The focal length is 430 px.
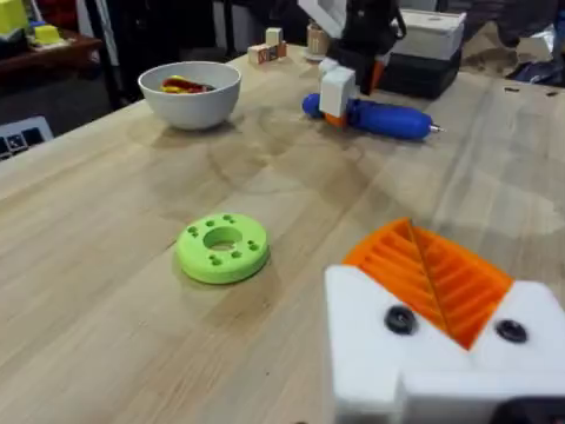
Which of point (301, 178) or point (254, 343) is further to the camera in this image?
point (301, 178)

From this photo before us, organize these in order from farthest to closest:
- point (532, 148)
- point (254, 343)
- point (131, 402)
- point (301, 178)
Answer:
point (532, 148), point (301, 178), point (254, 343), point (131, 402)

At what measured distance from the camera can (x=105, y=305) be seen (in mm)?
382

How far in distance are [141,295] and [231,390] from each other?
0.13 meters

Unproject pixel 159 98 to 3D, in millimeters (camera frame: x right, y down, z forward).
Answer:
(-170, -158, 608)

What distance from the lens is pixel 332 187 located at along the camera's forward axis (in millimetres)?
534

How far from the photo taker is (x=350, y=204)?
0.50m

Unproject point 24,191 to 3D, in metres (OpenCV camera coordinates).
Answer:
(-0.312, -0.025, 0.536)

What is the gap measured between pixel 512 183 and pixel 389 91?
0.34 meters

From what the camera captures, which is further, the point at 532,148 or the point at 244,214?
the point at 532,148

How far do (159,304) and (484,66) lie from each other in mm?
933

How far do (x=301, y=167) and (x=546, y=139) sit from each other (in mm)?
388

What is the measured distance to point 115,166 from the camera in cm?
58.2

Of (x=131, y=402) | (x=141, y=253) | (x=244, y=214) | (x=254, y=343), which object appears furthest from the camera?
(x=244, y=214)

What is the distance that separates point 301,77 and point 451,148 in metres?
0.38

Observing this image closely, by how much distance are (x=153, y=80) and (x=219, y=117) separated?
12.3 centimetres

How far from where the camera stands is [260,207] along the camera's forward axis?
0.50m

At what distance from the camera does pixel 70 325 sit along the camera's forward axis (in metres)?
0.36

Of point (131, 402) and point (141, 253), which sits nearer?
point (131, 402)

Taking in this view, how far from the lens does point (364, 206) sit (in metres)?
0.50

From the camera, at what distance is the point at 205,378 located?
0.32 m

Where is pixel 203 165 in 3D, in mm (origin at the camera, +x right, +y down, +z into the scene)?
(-106, -62, 582)

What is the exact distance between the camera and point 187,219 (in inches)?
19.00
